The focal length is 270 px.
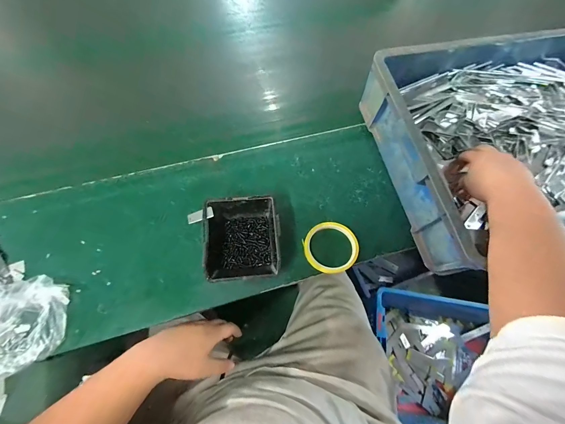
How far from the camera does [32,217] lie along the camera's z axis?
0.483m

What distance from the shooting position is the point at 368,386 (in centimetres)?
48.5

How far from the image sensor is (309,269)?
475 millimetres

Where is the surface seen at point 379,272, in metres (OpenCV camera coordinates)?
(0.437, 0.271, 1.197)

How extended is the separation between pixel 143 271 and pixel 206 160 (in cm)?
23.7

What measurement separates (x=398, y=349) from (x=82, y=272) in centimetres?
112.6

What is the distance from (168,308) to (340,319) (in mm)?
365

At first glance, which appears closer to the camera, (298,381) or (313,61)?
(298,381)

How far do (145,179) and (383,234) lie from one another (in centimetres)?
46.3

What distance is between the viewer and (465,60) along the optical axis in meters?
0.591

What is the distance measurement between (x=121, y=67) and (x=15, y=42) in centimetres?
58.7

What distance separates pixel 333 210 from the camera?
512mm

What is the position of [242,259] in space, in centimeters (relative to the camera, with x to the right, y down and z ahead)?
(-6.9, 8.1, 45.7)

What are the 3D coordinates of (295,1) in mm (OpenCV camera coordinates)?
(54, -901, 1141)

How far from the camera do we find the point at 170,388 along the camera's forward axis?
0.483 m

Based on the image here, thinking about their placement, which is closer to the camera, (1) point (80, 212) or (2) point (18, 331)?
(2) point (18, 331)

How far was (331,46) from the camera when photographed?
128.9 cm

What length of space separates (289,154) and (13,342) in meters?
0.546

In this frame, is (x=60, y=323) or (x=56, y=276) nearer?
(x=60, y=323)

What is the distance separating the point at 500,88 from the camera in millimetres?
537

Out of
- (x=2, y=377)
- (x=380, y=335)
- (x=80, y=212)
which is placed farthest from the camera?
(x=380, y=335)

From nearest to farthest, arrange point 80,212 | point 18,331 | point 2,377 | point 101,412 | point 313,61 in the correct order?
1. point 101,412
2. point 2,377
3. point 18,331
4. point 80,212
5. point 313,61

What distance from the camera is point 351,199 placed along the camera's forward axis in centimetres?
52.6
